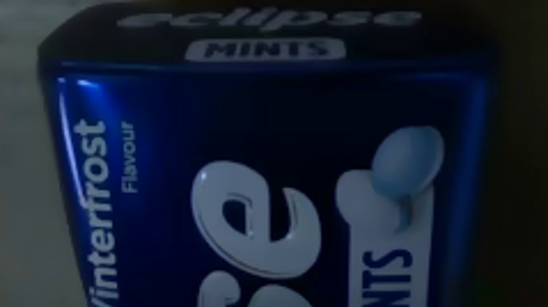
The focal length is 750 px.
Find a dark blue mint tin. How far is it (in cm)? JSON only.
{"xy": [267, 129], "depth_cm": 6.1}
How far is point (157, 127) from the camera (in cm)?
6.1
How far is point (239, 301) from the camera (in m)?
0.065
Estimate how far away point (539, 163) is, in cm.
9.8
